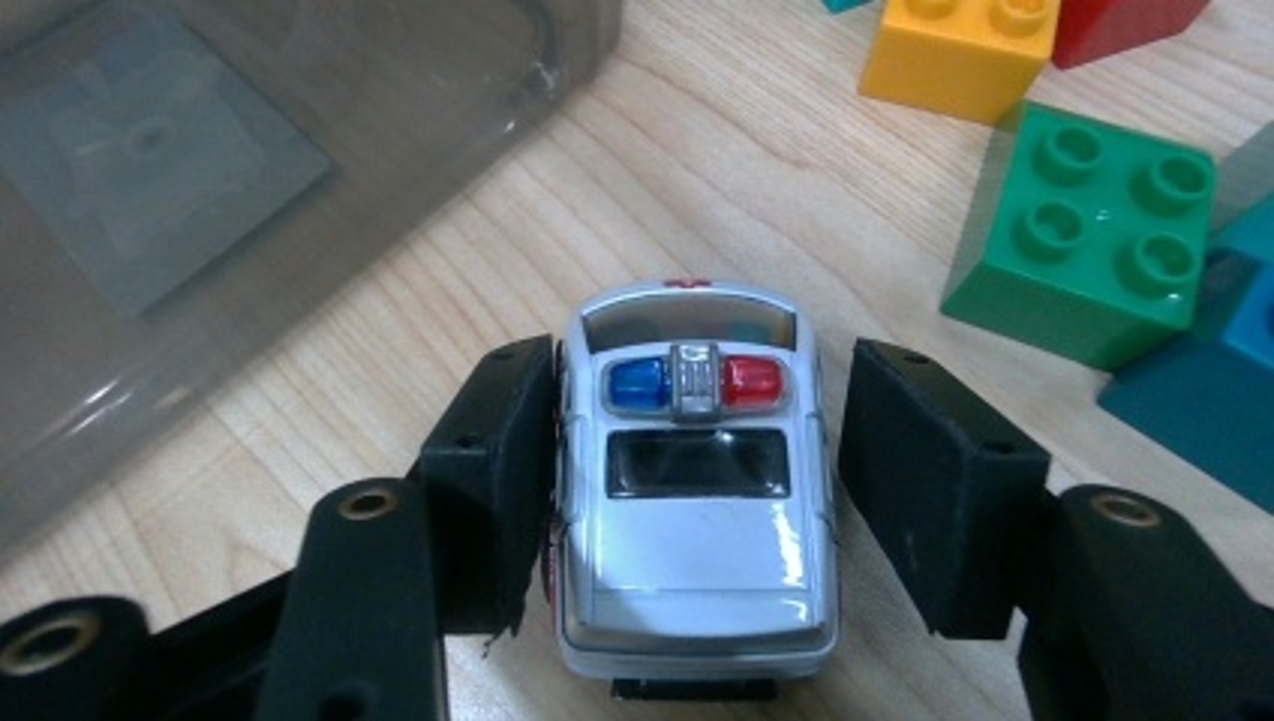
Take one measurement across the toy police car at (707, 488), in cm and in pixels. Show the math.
Physical size ≈ 3.4 cm
Endpoints: (554, 488), (833, 488)
Size in the image = 833 - 554 = 279 px
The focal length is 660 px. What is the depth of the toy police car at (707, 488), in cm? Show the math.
Depth = focal length × physical size / size in the image = 660 × 3.4 / 279 = 8.0 cm
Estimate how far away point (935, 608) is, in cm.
7.3
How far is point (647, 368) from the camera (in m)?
0.082
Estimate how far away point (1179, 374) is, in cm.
9.8
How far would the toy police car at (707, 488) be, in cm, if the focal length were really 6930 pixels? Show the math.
Depth = focal length × physical size / size in the image = 6930 × 3.4 / 279 = 84.5 cm
